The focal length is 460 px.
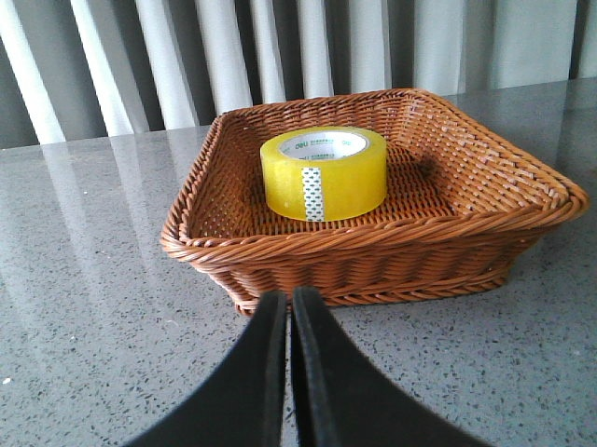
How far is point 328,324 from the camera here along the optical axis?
3.53 inches

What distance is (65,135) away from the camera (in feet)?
2.490

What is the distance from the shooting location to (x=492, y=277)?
0.942 ft

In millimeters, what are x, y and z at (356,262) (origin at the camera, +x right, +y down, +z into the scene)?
(33, 34, 263)

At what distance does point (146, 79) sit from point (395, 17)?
417 millimetres

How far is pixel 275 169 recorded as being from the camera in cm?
38.3

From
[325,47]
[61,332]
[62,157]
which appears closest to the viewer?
[61,332]

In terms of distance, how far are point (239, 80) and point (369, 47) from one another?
0.216 meters

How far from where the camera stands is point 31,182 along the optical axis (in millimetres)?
594

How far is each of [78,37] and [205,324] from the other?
62.5 cm

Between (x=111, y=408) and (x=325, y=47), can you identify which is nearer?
(x=111, y=408)

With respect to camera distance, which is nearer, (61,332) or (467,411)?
(467,411)

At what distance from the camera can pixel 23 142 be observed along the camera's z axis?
2.626ft

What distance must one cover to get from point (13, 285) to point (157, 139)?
38.5 centimetres

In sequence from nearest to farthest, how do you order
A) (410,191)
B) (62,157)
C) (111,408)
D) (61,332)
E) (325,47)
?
(111,408) < (61,332) < (410,191) < (62,157) < (325,47)

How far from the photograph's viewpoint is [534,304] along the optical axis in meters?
0.280

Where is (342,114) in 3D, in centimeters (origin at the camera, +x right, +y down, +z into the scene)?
(5.1, -10.4, 53.7)

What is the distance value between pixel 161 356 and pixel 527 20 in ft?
2.433

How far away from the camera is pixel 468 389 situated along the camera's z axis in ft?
0.753

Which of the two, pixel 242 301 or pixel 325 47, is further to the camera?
pixel 325 47

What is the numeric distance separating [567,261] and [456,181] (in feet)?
0.349

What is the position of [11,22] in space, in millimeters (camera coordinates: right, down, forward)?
(-423, -266, 677)

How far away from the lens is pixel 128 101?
0.743m
